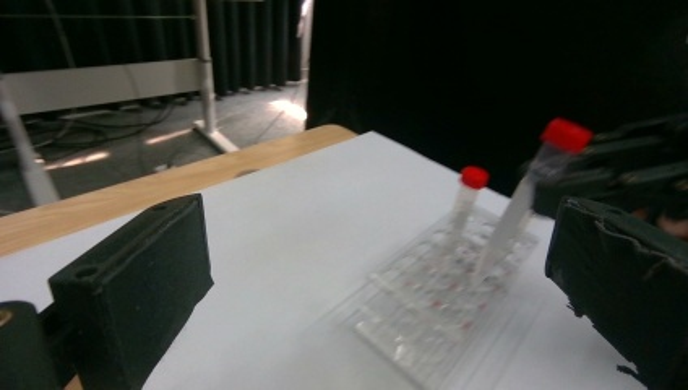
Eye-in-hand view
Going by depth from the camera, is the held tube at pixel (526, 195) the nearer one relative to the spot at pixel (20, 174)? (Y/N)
Y.

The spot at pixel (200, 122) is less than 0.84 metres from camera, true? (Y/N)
N.

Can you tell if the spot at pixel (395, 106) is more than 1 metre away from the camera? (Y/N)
Y.

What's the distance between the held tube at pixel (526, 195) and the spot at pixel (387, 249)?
Roughly 0.2 metres.

